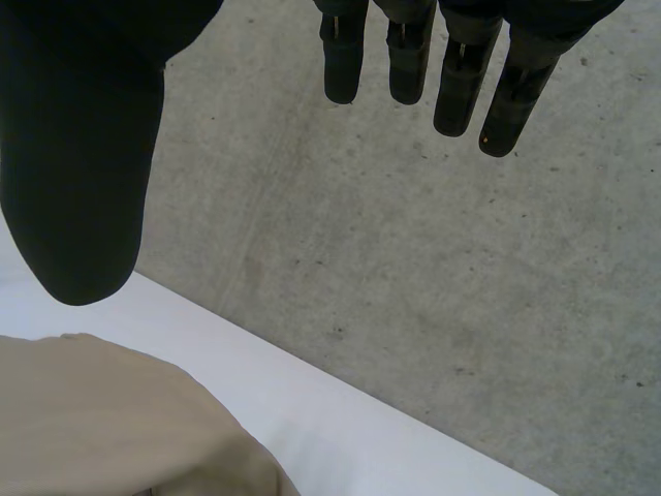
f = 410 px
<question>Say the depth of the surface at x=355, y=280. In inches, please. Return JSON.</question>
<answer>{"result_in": 26.6}</answer>
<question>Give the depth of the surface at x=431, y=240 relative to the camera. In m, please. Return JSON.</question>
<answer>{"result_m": 0.642}</answer>
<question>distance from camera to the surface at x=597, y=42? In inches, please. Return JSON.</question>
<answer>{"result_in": 22.2}</answer>
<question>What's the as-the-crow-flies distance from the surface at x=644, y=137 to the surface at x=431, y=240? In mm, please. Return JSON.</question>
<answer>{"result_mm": 323}</answer>
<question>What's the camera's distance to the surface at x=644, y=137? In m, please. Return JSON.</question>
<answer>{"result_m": 0.560}</answer>
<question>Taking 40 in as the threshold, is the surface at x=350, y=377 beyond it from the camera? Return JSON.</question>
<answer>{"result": false}</answer>
